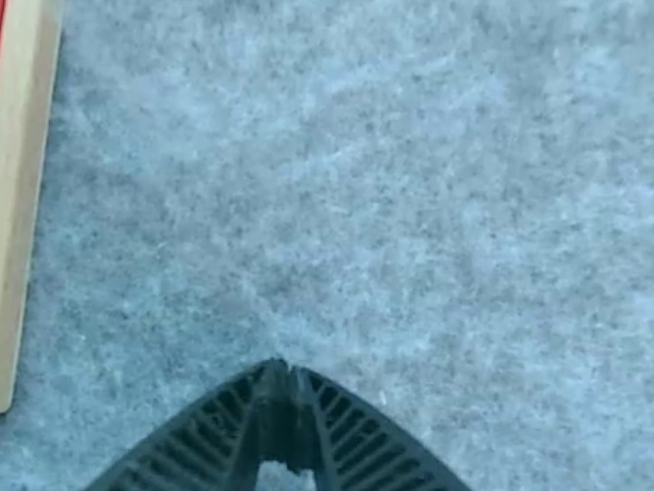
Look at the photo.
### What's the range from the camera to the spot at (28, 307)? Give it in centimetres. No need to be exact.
about 15 cm

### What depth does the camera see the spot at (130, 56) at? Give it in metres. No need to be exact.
about 0.15 m

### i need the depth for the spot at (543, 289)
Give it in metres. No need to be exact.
about 0.13 m

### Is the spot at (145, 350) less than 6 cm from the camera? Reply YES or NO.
NO

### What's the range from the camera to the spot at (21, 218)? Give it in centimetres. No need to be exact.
about 14 cm

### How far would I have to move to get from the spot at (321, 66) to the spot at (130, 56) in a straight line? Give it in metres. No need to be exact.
about 0.05 m

